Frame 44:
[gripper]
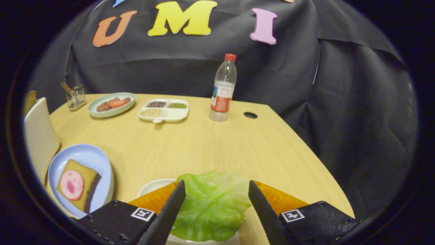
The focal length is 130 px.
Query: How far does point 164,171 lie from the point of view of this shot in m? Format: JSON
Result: {"result_m": 0.220}
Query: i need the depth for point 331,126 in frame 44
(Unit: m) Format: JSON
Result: {"result_m": 0.568}
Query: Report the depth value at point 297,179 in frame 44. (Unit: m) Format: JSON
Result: {"result_m": 0.227}
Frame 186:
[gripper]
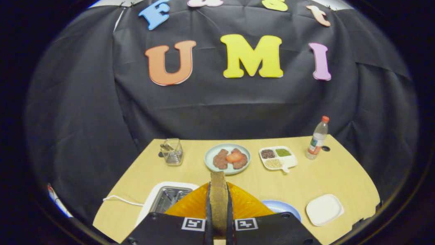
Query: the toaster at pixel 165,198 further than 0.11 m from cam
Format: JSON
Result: {"result": true}
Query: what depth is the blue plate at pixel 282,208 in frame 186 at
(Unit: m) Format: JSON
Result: {"result_m": 0.274}
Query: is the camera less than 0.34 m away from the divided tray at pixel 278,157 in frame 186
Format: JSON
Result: {"result": false}
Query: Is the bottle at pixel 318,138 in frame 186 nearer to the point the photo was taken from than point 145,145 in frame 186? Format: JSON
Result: {"result": true}
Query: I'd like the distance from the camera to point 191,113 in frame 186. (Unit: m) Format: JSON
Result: {"result_m": 0.795}
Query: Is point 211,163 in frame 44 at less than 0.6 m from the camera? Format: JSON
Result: {"result": true}
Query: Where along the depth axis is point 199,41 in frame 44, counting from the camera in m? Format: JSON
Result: {"result_m": 0.578}
